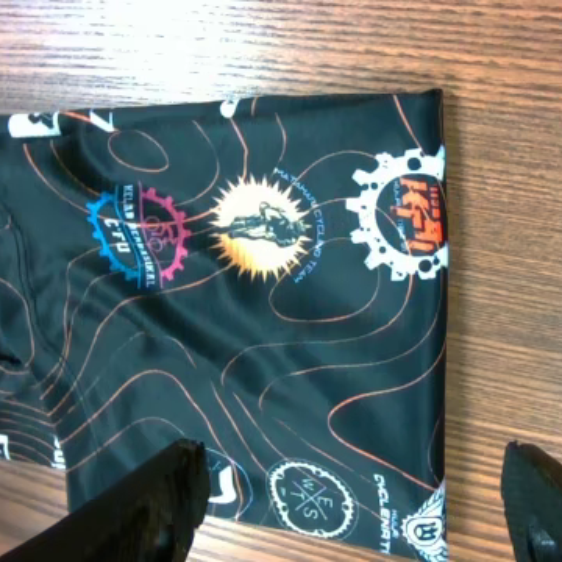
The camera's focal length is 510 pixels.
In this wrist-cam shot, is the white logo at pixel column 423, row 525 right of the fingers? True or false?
true

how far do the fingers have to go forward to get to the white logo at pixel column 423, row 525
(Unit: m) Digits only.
0.074

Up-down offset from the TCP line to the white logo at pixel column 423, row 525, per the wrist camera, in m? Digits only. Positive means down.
+0.106

